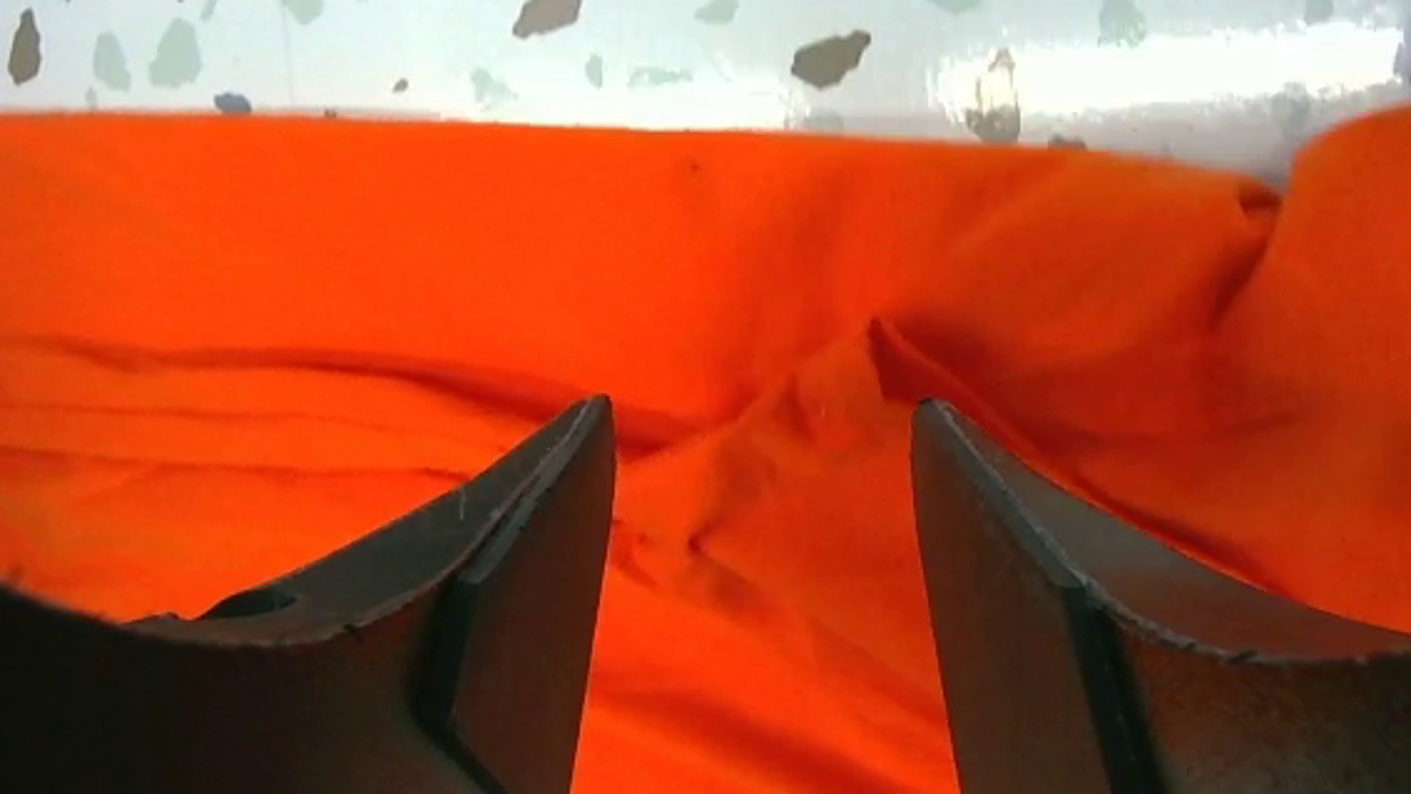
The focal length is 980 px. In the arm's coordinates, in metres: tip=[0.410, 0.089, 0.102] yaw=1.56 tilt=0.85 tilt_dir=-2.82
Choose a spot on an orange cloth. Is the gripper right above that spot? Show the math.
Orange cloth: at (242, 339)
Going straight down, the gripper lands at: (858, 370)
Gap right in the picture ≈ -0.199 m
Gap up in the picture ≈ -0.005 m (measured in the arm's xy plane; from this camera angle, the point appears above the landing spot)
Picture right, in the arm's axes = (cos(yaw), sin(yaw)) = (cos(1.56), sin(1.56)) = (0.011, 1.000)
Picture up, in the arm's axes = (-sin(yaw), cos(yaw)) = (-1.000, 0.011)
Move = gap right * picture right + gap up * picture up = -0.199 * (0.011, 1.000) + (-0.005) * (-1.000, 0.011) = (0.003, -0.199) m
Goal = tip + move = (0.410, 0.089) + (0.003, -0.199) = (0.413, -0.110) m
Length of the move = sqrt(0.003^2 + (-0.199)^2) = 0.199 m
Lined up (within 0.02 m)? 0.199 >= 0.02, so no
